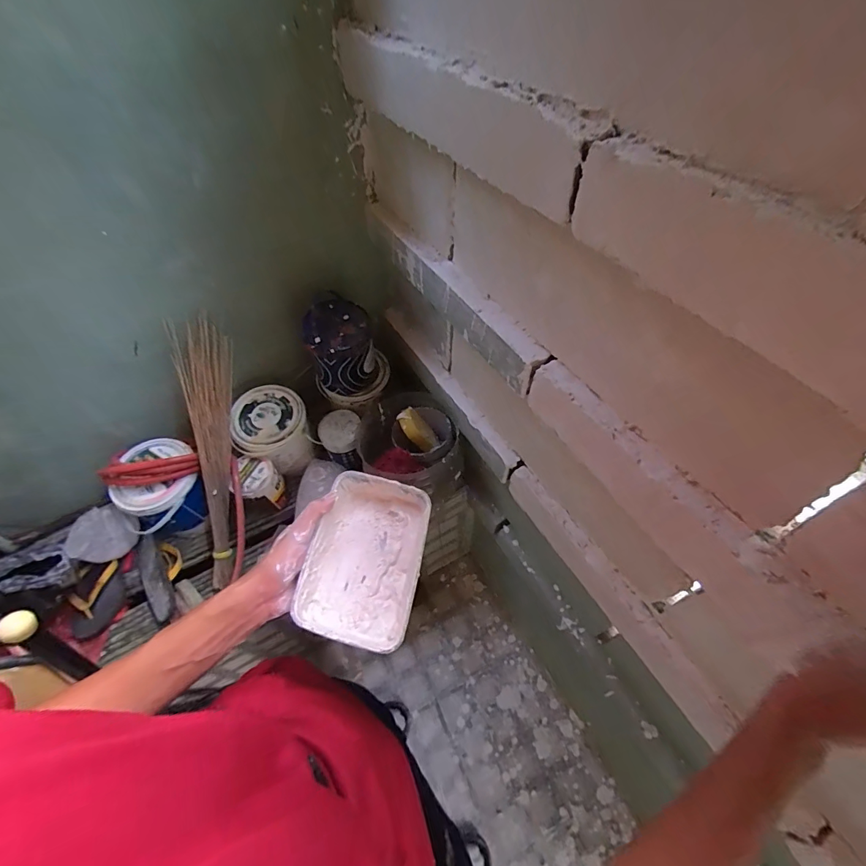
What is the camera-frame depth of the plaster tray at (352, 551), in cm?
44.0
